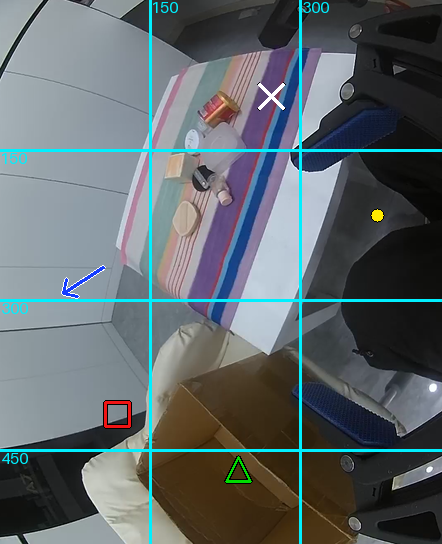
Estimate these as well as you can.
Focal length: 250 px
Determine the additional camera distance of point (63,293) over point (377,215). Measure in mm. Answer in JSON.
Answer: {"value_mm": 625}
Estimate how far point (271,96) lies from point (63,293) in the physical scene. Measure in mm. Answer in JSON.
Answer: {"value_mm": 1457}
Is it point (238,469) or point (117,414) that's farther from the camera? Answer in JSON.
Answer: {"value": "point (117,414)"}
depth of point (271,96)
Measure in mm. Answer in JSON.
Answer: {"value_mm": 377}
